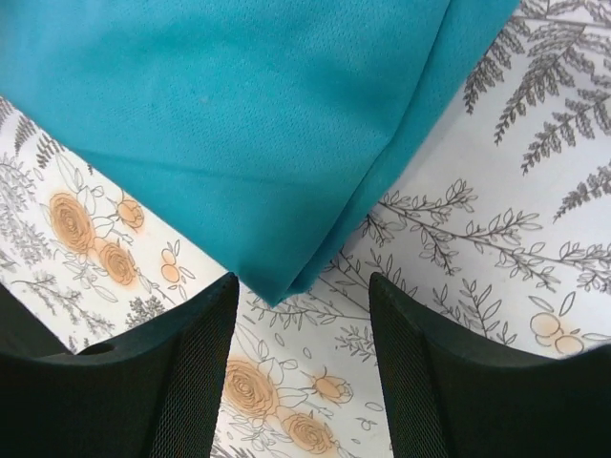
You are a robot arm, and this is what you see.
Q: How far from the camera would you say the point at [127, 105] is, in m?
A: 0.154 m.
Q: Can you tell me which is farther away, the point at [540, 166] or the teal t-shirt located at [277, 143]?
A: The teal t-shirt located at [277, 143].
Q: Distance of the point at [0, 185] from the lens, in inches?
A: 9.9 in.
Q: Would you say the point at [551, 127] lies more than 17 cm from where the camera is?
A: No.
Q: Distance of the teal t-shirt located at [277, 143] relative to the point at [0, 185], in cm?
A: 22.7 cm.
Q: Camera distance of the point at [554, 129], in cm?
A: 11.0 cm.
